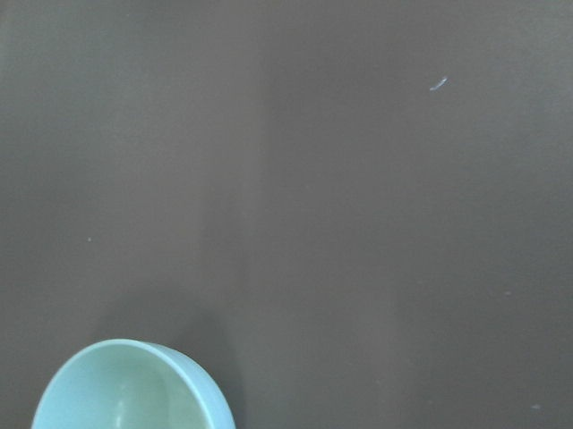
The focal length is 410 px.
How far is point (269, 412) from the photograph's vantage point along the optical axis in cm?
25.3

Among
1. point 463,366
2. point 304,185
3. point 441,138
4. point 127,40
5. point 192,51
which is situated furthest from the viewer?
point 127,40

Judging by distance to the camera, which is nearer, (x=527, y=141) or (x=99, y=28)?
(x=527, y=141)

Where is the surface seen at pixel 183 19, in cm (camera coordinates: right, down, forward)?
(-8.4, -15.8, 33.6)

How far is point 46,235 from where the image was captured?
35.1cm

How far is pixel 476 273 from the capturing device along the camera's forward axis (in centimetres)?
22.4

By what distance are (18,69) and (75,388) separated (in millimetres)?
325

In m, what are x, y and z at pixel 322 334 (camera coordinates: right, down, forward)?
(0.021, 0.073, 0.249)

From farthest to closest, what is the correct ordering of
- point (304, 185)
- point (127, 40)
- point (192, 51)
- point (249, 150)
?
point (127, 40), point (192, 51), point (249, 150), point (304, 185)

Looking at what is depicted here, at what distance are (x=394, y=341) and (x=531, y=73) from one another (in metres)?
0.169

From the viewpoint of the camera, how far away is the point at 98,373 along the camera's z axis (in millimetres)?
253

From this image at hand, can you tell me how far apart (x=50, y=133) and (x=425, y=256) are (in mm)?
336

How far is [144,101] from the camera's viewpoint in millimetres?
335

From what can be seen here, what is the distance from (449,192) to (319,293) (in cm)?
9.7

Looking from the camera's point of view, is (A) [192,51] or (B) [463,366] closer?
(B) [463,366]

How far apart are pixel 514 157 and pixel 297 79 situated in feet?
0.478

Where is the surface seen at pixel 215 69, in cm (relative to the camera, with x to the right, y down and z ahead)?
(-5.5, -11.0, 31.5)

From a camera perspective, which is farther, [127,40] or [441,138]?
[127,40]

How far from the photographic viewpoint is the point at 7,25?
0.428 meters

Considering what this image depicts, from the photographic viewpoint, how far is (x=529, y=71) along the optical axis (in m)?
0.231

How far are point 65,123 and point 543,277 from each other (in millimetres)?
380

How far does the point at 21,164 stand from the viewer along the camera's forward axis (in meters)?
0.379

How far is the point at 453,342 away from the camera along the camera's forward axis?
222mm
